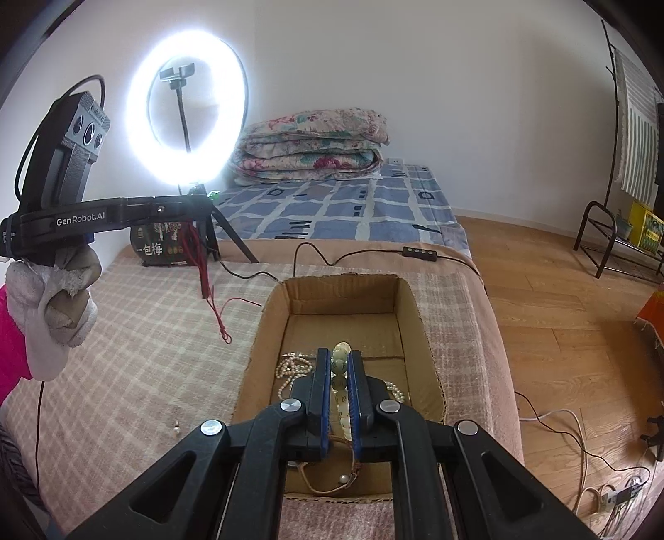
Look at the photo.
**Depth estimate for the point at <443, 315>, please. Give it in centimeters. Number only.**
34.4

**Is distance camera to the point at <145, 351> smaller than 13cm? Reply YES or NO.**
NO

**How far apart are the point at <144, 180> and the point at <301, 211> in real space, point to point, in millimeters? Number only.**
594

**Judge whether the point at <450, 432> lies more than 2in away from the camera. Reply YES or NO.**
YES

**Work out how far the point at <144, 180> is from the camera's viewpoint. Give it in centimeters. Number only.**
66.0

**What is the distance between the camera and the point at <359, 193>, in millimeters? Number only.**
866

